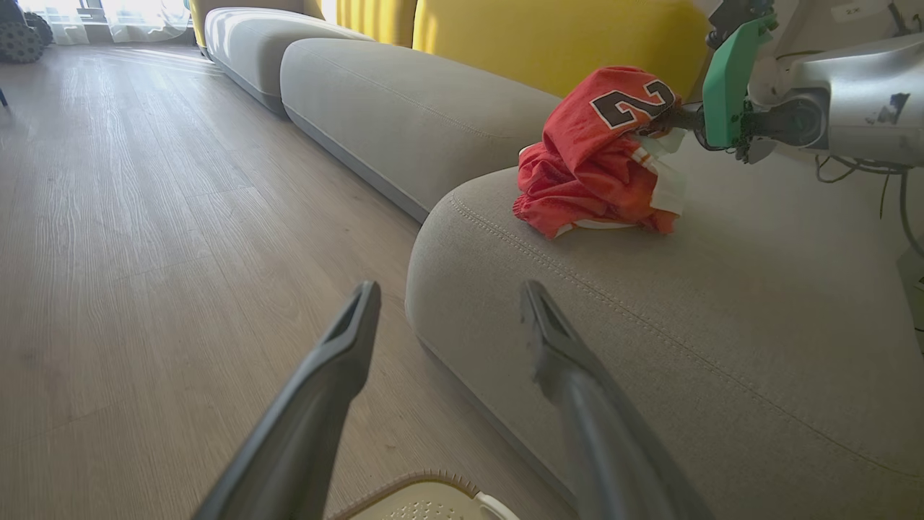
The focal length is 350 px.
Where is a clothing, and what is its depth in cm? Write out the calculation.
Pixel: (595, 174)
Opposite edges: (594, 72), (600, 227)
Apparent size = √((600 − 594)² + (227 − 72)²) = 155 px
Physical size ≈ 16.6 cm
Distance from the camera = focal length × physical size / apparent size = 350 × 16.6 / 155 = 37.5 cm
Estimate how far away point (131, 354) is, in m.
0.57
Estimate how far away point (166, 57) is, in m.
2.38
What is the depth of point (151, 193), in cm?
97.3
